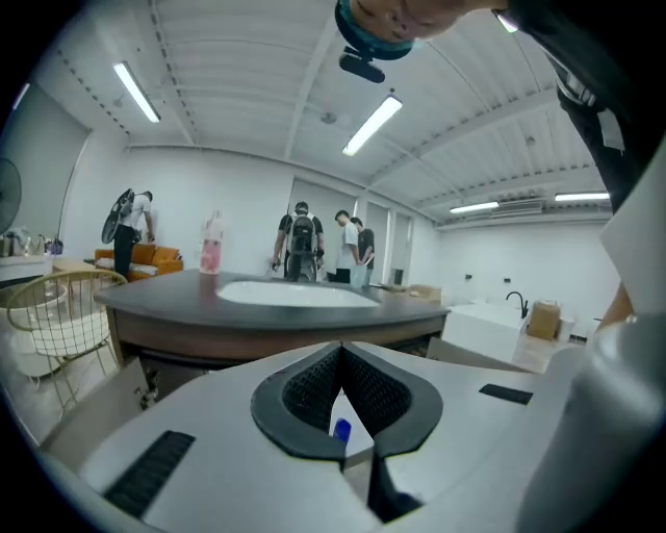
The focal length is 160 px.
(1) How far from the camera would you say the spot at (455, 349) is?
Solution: approx. 0.350 m
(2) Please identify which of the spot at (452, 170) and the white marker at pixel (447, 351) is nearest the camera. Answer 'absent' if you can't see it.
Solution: absent
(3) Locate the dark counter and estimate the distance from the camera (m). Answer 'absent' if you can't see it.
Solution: (207, 307), 0.191 m
